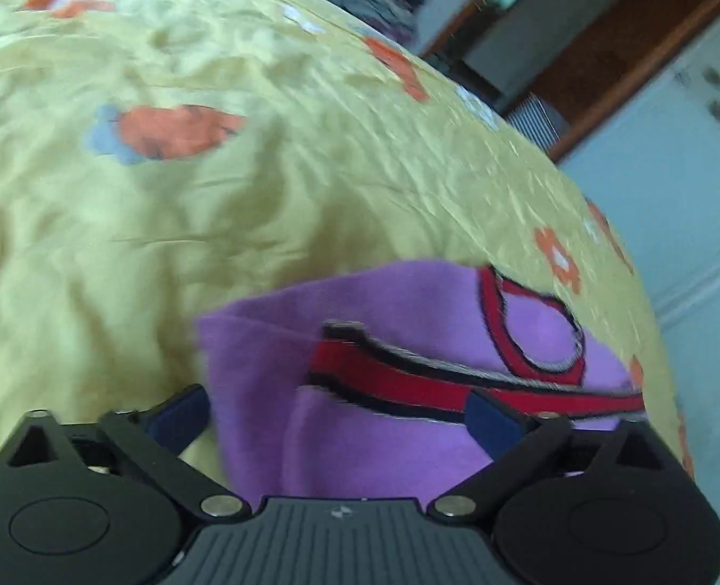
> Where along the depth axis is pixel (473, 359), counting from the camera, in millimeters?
around 236 mm
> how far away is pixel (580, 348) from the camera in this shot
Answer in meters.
around 0.333 m
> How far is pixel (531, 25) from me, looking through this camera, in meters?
around 2.964 m
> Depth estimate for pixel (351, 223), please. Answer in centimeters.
around 23.3 cm
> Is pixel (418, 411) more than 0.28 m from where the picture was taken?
no
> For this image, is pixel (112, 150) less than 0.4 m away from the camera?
yes
